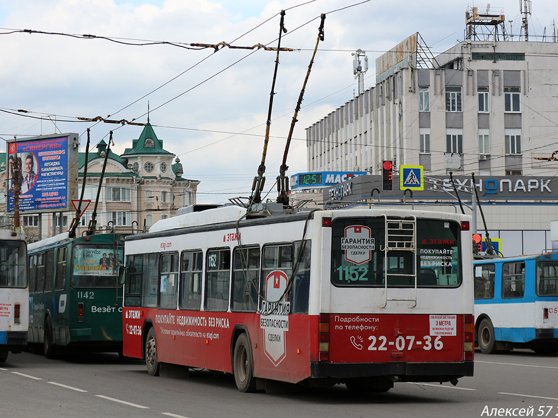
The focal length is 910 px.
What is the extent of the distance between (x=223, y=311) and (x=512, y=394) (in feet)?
14.9

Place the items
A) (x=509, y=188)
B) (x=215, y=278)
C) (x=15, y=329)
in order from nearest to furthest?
(x=215, y=278) → (x=15, y=329) → (x=509, y=188)

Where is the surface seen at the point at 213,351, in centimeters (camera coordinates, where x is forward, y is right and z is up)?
(1471, -107, -232)

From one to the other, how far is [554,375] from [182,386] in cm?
699

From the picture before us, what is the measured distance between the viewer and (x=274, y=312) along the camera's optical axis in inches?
505

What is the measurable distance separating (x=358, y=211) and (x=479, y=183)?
47124 mm

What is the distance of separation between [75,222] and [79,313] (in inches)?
197

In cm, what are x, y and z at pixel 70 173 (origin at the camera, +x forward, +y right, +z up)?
(4537, -1045, 176)

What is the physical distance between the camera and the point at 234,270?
14147 mm

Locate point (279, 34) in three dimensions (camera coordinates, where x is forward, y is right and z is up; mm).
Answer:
(15432, 14, 2968)

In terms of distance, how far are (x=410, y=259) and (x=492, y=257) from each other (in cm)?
1491

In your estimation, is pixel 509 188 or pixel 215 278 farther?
pixel 509 188

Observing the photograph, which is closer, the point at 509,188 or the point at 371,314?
the point at 371,314

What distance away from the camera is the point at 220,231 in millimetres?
14768

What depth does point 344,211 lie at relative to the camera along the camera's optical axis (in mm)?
11922

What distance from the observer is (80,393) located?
1345cm

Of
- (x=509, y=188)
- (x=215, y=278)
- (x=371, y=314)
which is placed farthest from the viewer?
(x=509, y=188)

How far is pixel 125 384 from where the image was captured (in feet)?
50.0

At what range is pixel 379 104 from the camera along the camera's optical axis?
73.0m

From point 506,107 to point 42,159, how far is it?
121ft

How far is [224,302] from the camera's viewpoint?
14433mm

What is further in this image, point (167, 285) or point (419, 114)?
point (419, 114)

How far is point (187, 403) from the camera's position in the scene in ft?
39.4
